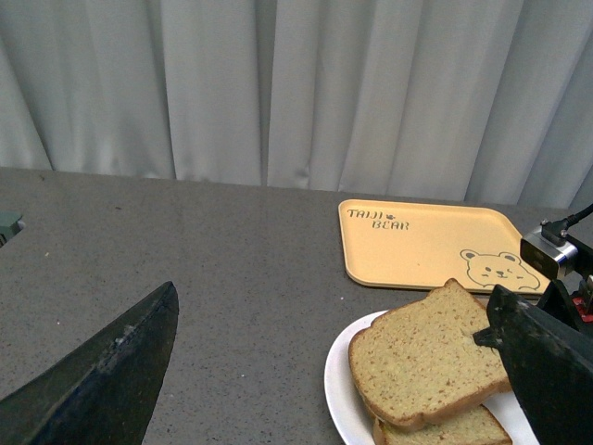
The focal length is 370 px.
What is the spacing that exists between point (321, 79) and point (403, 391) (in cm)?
50.6

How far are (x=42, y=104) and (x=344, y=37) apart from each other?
565 mm

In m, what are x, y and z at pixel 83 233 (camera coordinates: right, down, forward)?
(-0.337, 0.008, 0.584)

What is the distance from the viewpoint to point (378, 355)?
1.080 ft

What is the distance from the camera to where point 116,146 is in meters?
0.715

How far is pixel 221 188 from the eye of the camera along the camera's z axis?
2.395 ft

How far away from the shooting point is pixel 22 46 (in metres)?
0.626

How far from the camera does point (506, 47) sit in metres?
0.591

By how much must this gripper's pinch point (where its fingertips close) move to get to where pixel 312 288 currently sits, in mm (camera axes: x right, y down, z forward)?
(13, 64, 403)

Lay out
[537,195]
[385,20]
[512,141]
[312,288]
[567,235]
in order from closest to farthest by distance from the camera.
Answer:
[567,235] → [312,288] → [385,20] → [512,141] → [537,195]

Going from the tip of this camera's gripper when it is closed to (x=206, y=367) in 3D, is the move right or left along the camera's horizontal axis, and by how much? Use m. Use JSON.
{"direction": "left", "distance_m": 0.105}

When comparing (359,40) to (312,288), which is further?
(359,40)

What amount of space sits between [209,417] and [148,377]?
0.303 metres

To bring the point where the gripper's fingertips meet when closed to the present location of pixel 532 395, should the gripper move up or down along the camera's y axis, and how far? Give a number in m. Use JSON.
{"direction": "down", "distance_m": 0.019}

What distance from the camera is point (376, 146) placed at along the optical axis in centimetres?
68.3

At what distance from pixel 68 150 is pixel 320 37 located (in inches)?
21.22

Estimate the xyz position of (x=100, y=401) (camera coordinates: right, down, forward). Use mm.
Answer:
(-36, 32, 67)

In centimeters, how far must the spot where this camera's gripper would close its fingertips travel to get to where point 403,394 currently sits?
25.1

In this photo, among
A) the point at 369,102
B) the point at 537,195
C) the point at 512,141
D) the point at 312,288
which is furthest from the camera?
the point at 537,195

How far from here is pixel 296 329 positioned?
44.3 centimetres

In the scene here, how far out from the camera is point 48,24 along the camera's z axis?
604 mm

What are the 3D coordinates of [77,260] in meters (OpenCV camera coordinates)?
(-0.313, 0.046, 0.526)

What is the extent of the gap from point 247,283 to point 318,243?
0.145 m

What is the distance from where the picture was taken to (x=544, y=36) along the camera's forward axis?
0.589 meters

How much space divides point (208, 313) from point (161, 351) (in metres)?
0.381

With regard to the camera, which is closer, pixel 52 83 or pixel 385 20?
pixel 385 20

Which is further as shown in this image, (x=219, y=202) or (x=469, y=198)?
(x=469, y=198)
